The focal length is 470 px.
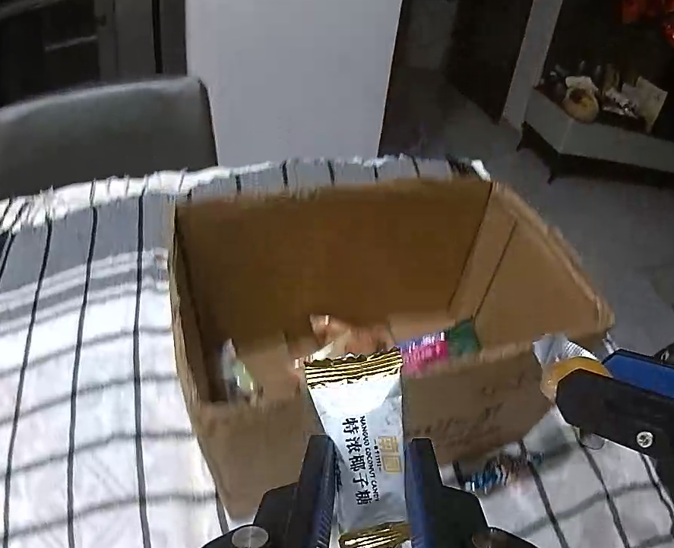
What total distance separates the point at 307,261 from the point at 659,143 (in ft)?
8.735

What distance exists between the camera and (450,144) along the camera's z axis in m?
2.399

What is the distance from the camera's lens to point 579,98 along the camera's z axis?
1976 mm

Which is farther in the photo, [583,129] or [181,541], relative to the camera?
[583,129]

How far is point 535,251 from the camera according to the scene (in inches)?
11.90

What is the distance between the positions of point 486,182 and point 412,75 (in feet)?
10.664

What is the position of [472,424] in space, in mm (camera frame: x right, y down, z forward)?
(82, 90, 265)

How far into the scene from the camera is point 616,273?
1739mm

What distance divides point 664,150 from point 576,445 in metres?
2.630

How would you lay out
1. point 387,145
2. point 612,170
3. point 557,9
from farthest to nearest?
point 612,170, point 557,9, point 387,145

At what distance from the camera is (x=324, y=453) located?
0.356ft

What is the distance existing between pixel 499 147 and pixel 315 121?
4.767ft

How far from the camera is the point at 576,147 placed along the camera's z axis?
2.068 metres

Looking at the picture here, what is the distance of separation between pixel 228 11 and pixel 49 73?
2380 millimetres

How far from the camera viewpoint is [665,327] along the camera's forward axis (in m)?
1.525

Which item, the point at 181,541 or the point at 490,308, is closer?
the point at 181,541

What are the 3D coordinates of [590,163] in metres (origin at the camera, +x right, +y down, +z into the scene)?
(1.420, -0.673, 2.332)

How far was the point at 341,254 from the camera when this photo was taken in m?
0.340

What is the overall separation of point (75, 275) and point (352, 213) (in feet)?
1.046

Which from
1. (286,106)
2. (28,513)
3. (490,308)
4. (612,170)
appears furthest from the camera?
(612,170)

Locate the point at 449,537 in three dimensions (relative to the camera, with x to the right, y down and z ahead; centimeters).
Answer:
(2.0, 4.8, 7.4)

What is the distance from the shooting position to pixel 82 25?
2.486 m

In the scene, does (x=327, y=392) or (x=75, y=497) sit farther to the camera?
(x=75, y=497)
